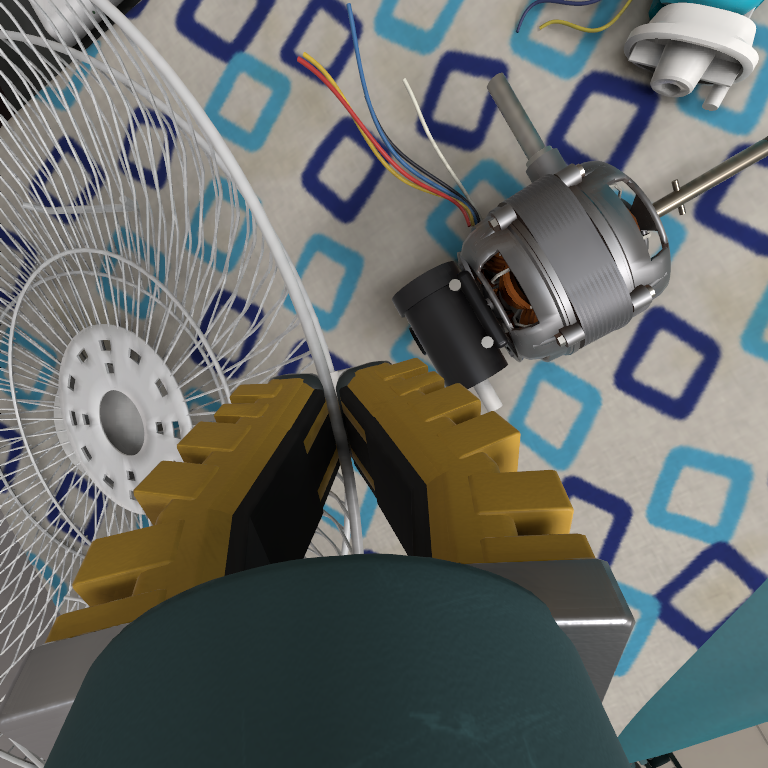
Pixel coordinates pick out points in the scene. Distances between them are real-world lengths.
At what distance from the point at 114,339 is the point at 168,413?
0.060 meters

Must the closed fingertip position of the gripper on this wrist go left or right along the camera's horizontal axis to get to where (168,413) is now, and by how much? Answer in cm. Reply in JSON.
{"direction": "left", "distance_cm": 12.0}

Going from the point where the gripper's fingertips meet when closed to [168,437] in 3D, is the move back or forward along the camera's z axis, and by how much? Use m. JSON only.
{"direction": "forward", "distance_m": 0.139}

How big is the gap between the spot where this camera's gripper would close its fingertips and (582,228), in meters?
0.134

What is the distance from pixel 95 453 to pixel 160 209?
0.191 metres

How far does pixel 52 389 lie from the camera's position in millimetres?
318

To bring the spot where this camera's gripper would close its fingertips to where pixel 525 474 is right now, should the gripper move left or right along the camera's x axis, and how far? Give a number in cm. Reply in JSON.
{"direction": "right", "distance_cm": 3.8}

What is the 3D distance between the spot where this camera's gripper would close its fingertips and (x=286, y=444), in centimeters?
2.7

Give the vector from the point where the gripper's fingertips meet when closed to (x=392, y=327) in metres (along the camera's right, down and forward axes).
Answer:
(0.018, -0.051, 0.152)

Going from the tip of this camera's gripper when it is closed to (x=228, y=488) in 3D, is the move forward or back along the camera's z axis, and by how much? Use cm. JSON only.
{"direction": "back", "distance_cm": 3.7}

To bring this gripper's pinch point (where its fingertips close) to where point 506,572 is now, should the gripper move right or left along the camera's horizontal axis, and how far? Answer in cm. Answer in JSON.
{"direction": "right", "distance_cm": 2.9}

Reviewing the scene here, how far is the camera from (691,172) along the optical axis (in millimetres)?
231

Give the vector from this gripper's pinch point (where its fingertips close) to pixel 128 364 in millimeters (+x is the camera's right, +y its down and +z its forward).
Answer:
(-148, -26, 140)

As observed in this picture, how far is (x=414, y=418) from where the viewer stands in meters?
0.091

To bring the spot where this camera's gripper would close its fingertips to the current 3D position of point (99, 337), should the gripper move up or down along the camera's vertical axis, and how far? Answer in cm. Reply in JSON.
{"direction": "up", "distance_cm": 4.4}

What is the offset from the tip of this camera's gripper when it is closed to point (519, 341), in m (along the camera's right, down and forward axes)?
(0.075, -0.034, 0.073)

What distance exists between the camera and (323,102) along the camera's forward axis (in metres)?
0.264

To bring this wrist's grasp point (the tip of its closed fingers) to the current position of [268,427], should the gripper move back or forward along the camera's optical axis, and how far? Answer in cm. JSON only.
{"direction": "back", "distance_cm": 2.2}

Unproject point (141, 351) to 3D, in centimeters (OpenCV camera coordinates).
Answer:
(-14.8, -2.0, 24.9)
